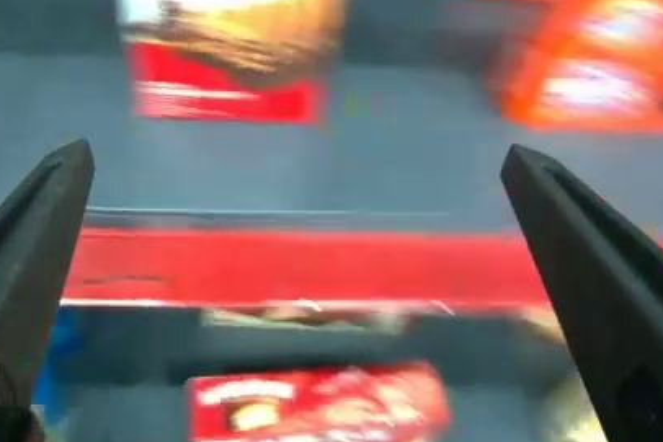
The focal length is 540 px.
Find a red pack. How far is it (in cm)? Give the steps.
Position in the image: (315, 408)
Opposite edges: (189, 421), (449, 406)
Size in the image = √((449 − 189)² + (421 − 406)²) = 260 px
Actual size ≈ 26.1 cm
Depth = focal length × actual size / size in the image = 540 × 26.1 / 260 = 54.2 cm
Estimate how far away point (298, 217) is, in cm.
25.9
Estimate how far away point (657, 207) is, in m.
0.28
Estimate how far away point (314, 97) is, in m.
0.29
